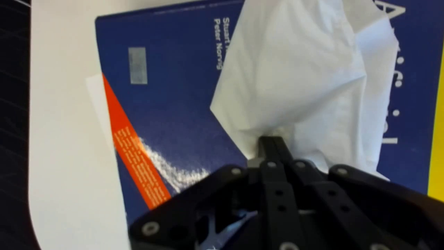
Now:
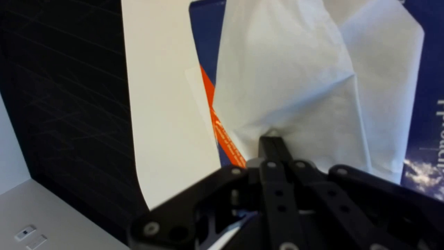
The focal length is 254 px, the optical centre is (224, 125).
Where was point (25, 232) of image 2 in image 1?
out of view
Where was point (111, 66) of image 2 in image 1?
[20, 97]
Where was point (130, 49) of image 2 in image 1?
[33, 57]
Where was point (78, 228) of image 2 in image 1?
out of view
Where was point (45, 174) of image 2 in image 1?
out of view
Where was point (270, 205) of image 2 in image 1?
on the gripper
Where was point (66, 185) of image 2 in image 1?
out of view
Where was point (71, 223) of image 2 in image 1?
out of view
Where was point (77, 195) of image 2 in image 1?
out of view
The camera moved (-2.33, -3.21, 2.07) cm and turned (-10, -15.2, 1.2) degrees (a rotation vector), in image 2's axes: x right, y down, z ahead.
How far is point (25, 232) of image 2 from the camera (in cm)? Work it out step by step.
Match in image 1: out of view, so can't triangulate
Depth by eye ≈ 229.6 cm
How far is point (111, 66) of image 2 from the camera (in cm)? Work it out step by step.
Match in image 1: (20, 97)
Lens distortion: small
With the camera's turn undone = (20, 97) rotated by (10, 15.2, -1.2) degrees = (108, 62)
Parallax in y = 62 − 66 = -4 px, too small to triangulate
Depth by eye ≈ 158.0 cm
